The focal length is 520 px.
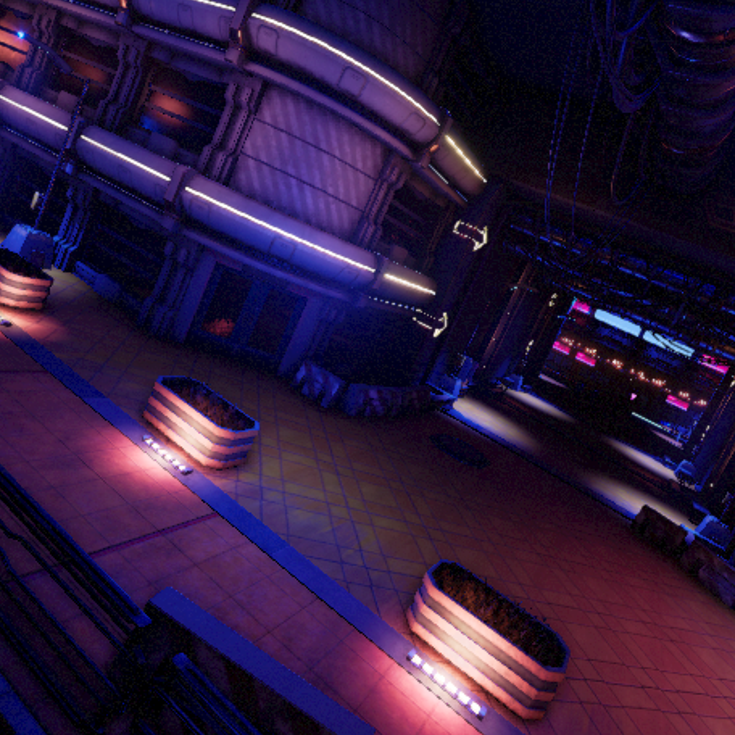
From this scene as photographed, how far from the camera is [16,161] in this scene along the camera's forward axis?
772 inches

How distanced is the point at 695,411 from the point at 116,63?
63724 millimetres

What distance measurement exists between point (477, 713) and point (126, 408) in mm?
8157

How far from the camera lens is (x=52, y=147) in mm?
17493

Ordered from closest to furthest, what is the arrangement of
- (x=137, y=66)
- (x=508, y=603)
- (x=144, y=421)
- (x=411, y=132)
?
(x=508, y=603) → (x=144, y=421) → (x=411, y=132) → (x=137, y=66)

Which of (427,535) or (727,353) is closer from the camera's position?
(427,535)

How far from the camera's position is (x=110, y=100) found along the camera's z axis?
1677 cm

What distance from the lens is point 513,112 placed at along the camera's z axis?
1842 cm

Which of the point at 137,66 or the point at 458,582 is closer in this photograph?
the point at 458,582

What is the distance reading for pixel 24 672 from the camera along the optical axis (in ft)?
17.5

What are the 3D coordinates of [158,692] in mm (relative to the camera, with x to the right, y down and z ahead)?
(-1669, 2636, 4621)

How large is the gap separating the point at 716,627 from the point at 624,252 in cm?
1380

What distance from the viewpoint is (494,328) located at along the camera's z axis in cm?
2771

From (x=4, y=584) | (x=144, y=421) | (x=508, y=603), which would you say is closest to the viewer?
(x=4, y=584)

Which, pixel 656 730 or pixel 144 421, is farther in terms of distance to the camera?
pixel 144 421

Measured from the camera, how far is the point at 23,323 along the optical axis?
12.6 metres

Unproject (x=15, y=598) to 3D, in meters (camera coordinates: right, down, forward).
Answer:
(-3.37, 2.22, 5.58)

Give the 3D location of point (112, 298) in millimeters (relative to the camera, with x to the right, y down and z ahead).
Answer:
(-7707, -2173, 16652)

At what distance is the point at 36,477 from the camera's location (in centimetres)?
791

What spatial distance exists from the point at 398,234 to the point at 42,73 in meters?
13.6

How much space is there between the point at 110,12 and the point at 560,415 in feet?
98.3

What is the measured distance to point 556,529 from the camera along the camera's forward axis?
548 inches

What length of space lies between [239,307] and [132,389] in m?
4.86
